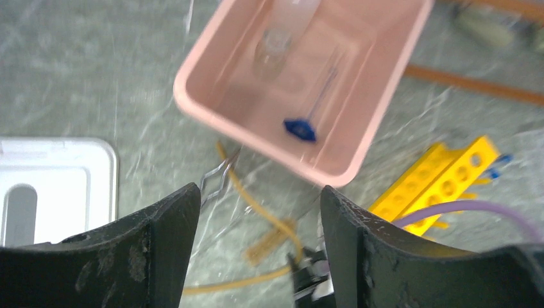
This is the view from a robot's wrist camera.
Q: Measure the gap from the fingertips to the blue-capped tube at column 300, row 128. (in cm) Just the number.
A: 26.8
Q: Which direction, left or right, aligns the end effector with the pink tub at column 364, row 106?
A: right
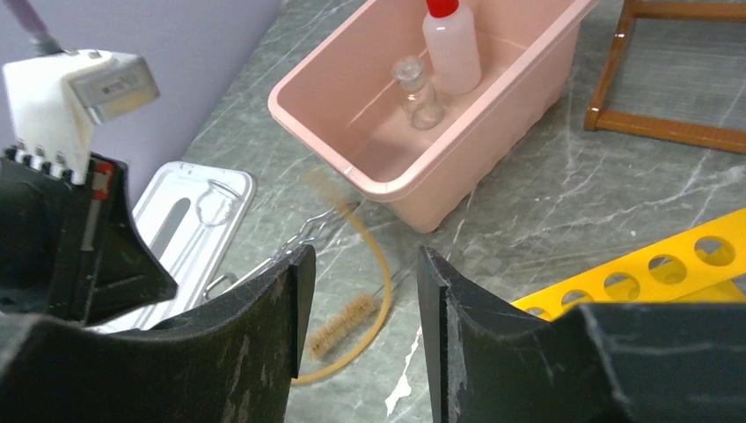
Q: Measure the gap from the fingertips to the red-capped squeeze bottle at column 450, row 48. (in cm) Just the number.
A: 37.0
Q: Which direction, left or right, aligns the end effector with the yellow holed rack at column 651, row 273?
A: right
